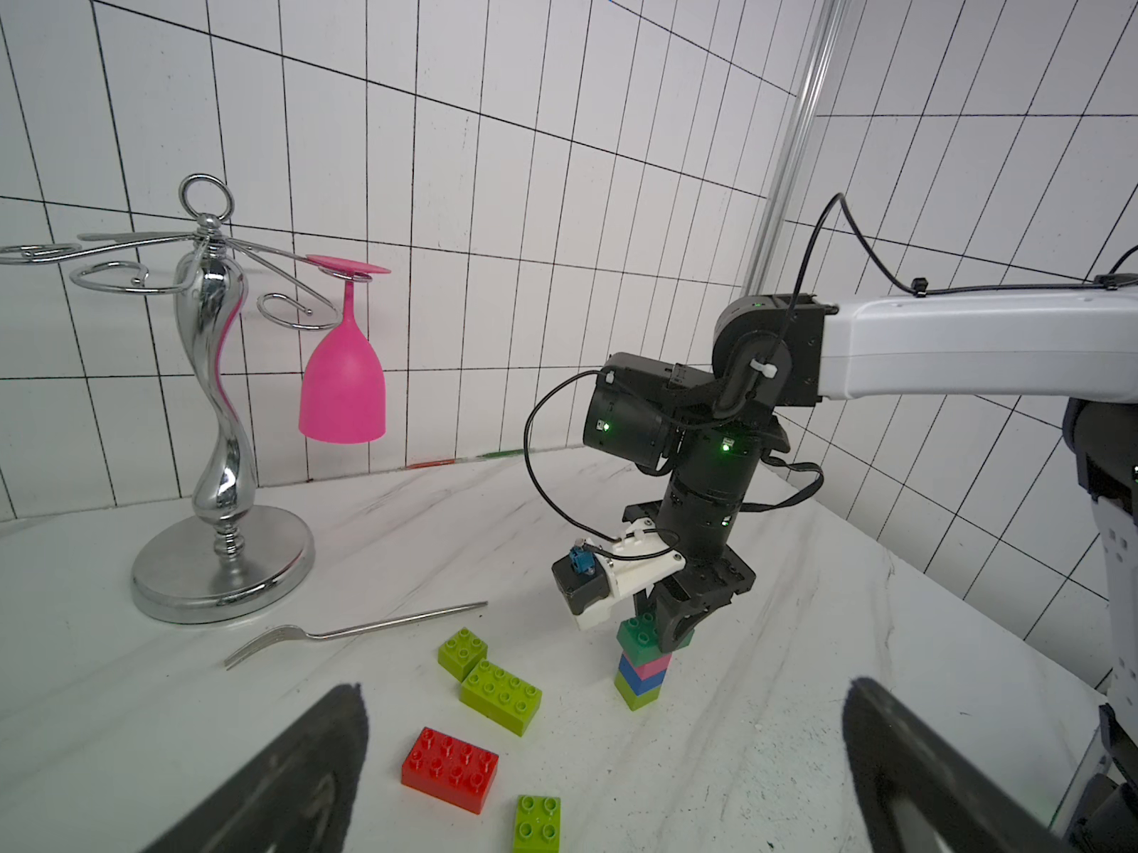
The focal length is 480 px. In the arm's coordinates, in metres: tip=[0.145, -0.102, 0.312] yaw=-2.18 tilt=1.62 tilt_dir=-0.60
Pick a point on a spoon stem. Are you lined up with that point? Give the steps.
Spoon stem: pixel (399, 622)
Where the gripper would land if lowered straight down: below the image
Gap right in the image ≈ -0.127 m
Gap up in the image ≈ 0.282 m
Image right, in the arm's axes = (cos(yaw), sin(yaw)) = (cos(-2.18), sin(-2.18)) = (-0.572, -0.820)
Image up, in the arm's axes = (-sin(yaw), cos(yaw)) = (0.820, -0.572)
Move = gap right × image right + gap up × image up = -0.127 × (-0.572, -0.820) + 0.282 × (0.820, -0.572) = (0.304, -0.057) m
New position = tip + move = (0.145, -0.102) + (0.304, -0.057) = (0.449, -0.159) m
Length of the move = √(0.304² + (-0.057)²) = 0.309 m
Lined up (within 0.02 m)? 0.309 ≥ 0.02, so no
